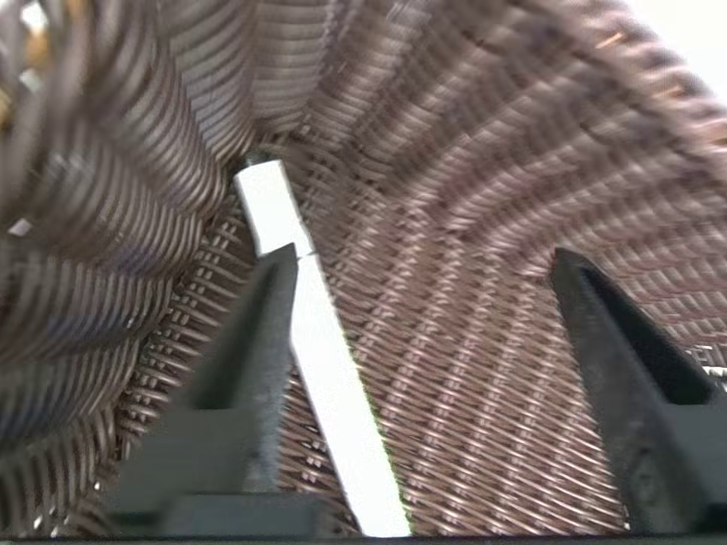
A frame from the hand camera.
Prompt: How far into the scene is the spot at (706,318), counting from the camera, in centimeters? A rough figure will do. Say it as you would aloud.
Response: Nineteen centimetres.

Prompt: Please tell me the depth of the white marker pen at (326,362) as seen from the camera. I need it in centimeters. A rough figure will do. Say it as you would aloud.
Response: Sixteen centimetres.

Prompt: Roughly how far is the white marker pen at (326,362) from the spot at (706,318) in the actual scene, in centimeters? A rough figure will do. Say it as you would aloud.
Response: Sixteen centimetres.

